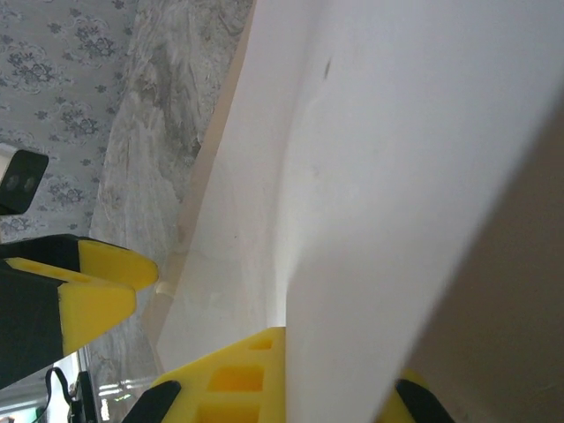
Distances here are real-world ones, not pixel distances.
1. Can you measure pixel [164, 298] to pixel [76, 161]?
Around 37.3 centimetres.
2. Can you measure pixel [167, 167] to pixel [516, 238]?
Around 25.9 centimetres.
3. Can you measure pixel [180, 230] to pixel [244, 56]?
Around 12.9 centimetres.
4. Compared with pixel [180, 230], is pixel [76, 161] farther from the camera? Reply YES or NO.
YES.
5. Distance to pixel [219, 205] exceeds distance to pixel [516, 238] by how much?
Around 12.1 centimetres.
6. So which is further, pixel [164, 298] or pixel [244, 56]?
Pixel [164, 298].
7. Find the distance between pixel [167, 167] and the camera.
Around 28.9 centimetres.
